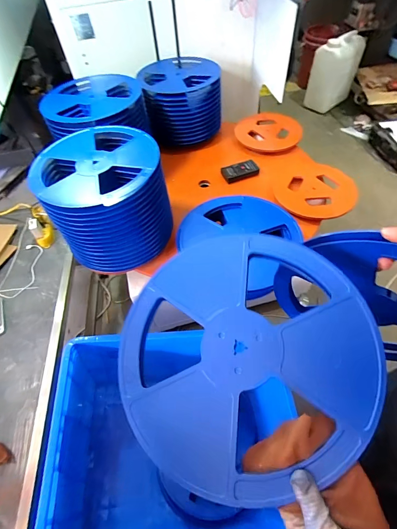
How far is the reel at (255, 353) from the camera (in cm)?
38.4
